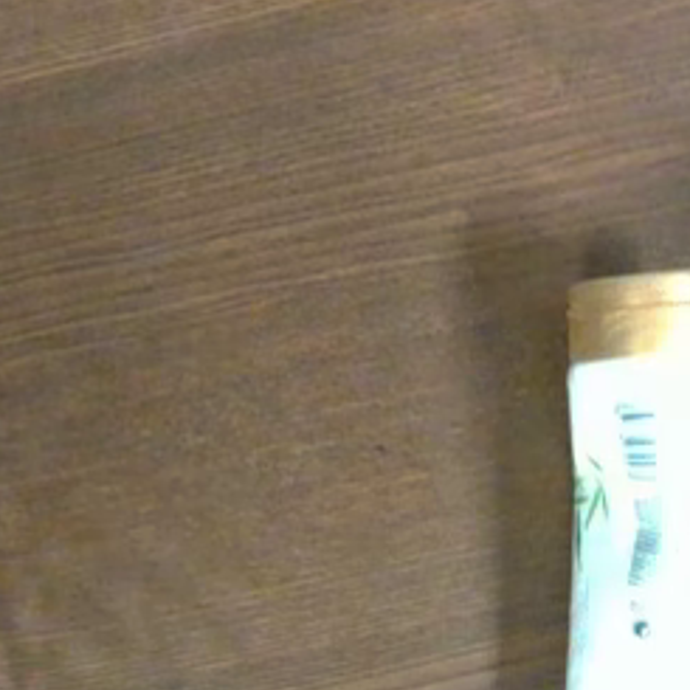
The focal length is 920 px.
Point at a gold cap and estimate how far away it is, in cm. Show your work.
Position in the image: (654, 314)
Edges: (644, 275), (650, 353)
Span in pixels = √((650 − 644)² + (353 − 275)²) = 78 px
Actual span ≈ 2.6 cm
Distance from the camera = focal length × actual span ÷ span in pixels = 920 × 2.6 ÷ 78 = 30.7 cm
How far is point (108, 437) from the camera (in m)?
0.352
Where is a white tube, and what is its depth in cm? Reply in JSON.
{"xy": [660, 660], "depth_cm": 29.7}
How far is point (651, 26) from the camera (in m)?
0.329
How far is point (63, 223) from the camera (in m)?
0.355
